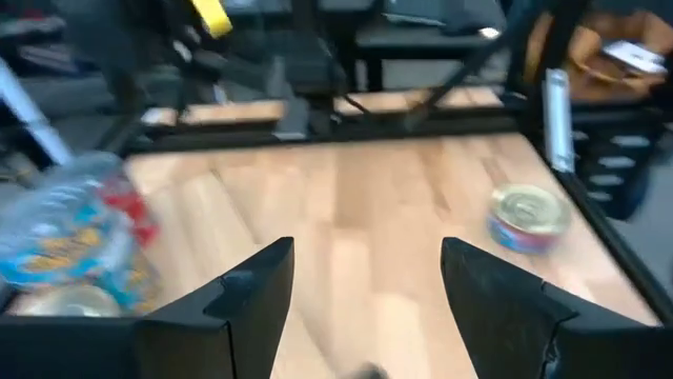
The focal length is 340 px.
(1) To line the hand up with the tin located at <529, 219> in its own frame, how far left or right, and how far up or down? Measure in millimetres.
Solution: Right 208 millimetres, down 106 millimetres
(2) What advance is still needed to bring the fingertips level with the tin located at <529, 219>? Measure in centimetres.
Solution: 26.2 centimetres
